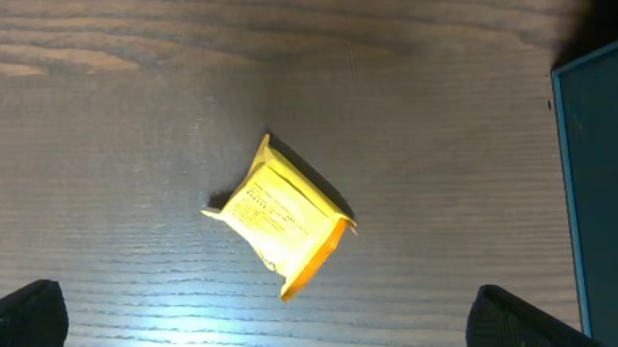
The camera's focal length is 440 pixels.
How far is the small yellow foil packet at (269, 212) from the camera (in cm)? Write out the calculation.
Physical size: about 6.3 cm
Edge pixels: (242, 184), (321, 264)
Size in the image = sqrt((321 - 242)^2 + (264 - 184)^2) = 112 px
Depth = focal length * physical size / size in the image = 440 * 6.3 / 112 = 24.8 cm
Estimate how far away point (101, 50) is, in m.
0.28
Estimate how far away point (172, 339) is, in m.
0.26
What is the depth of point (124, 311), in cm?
26.5
